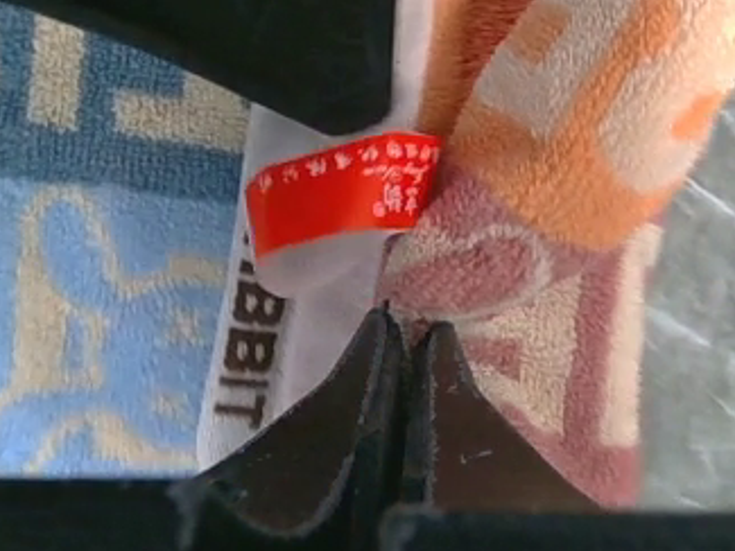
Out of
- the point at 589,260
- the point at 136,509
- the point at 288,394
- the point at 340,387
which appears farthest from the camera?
the point at 288,394

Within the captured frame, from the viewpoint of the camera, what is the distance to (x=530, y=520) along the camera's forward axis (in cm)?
3.4

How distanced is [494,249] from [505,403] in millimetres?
30

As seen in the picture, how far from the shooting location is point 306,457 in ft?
0.290

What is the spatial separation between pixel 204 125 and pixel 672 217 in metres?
0.103

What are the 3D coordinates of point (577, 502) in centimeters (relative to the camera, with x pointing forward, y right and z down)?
(7.5, 1.8, 1.9)

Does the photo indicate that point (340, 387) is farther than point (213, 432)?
No

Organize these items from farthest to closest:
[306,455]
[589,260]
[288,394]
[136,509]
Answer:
[288,394], [589,260], [306,455], [136,509]

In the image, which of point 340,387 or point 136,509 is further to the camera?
point 340,387

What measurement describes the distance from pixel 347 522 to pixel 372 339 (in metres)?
0.060

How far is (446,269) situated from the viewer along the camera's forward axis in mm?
134

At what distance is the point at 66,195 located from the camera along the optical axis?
173 mm

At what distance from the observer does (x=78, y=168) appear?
0.564 feet

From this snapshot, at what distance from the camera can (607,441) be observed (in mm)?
151

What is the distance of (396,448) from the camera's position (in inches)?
3.67

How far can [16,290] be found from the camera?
0.174 metres

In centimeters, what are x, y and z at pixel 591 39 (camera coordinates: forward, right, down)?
(12.0, 3.1, -3.3)

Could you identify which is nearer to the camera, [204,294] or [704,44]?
[704,44]

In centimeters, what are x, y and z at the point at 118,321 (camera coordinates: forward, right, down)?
(17.8, -4.8, 0.9)

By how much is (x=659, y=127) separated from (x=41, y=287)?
11.9 cm

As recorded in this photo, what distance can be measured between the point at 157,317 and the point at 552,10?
3.86 inches

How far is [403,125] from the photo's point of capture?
0.141 meters
